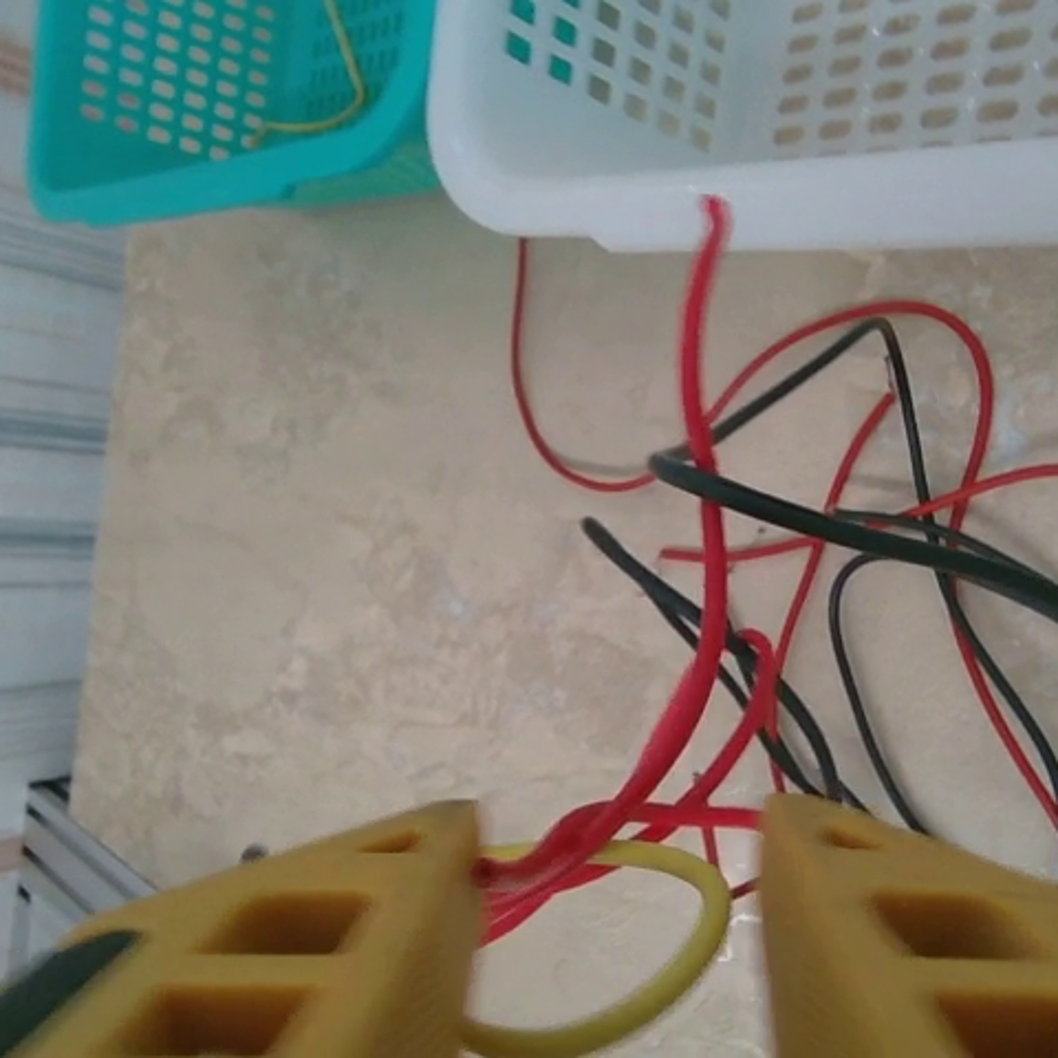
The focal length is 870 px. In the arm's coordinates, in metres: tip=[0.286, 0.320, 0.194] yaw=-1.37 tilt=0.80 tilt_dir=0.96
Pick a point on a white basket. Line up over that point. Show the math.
White basket: pixel (854, 122)
Spot straight below the gripper: (1004, 690)
Offset right in the image ≈ -0.034 m
Offset up in the image ≈ 0.169 m
Image right, in the arm's axes = (cos(yaw), sin(yaw)) = (cos(-1.37), sin(-1.37)) = (0.199, -0.980)
Image up, in the arm's axes = (-sin(yaw), cos(yaw)) = (0.980, 0.199)
Move = offset right · image right + offset up · image up = -0.034 · (0.199, -0.980) + 0.169 · (0.980, 0.199) = (0.159, 0.067) m
New position = tip + move = (0.286, 0.320) + (0.159, 0.067) = (0.445, 0.387) m
Length of the move = √(0.159² + 0.067²) = 0.173 m
Lined up before the move (within 0.02 m)? 0.173 ≥ 0.02, so no
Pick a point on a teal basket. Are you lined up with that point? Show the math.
Teal basket: pixel (159, 93)
Spot straight below the gripper: (1004, 690)
Offset right in the image ≈ -0.342 m
Offset up in the image ≈ 0.260 m
Image right, in the arm's axes = (cos(yaw), sin(yaw)) = (cos(-1.37), sin(-1.37)) = (0.199, -0.980)
Image up, in the arm's axes = (-sin(yaw), cos(yaw)) = (0.980, 0.199)
Move = offset right · image right + offset up · image up = -0.342 · (0.199, -0.980) + 0.260 · (0.980, 0.199) = (0.187, 0.387) m
New position = tip + move = (0.286, 0.320) + (0.187, 0.387) = (0.473, 0.707) m
Length of the move = √(0.187² + 0.387²) = 0.430 m
Lined up (within 0.02 m)? 0.430 ≥ 0.02, so no
